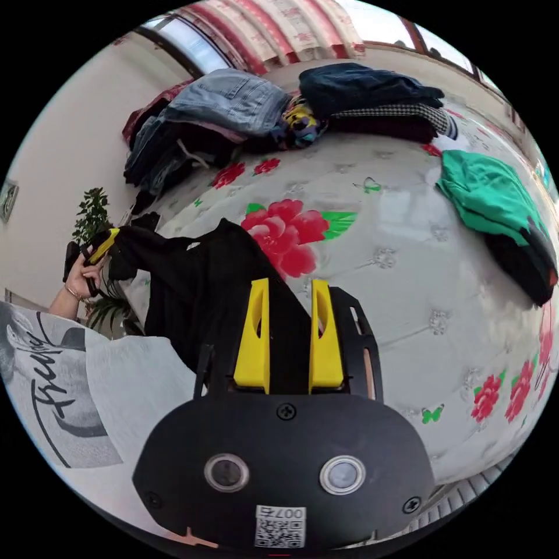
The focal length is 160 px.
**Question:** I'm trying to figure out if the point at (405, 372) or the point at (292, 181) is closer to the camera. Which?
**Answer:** The point at (405, 372)

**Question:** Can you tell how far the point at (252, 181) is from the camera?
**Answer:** About 0.40 meters

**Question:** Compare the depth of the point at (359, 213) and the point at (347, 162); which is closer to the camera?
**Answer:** The point at (359, 213)

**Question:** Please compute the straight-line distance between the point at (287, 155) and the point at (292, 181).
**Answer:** About 0.14 meters

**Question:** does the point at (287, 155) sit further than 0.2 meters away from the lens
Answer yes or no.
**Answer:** Yes

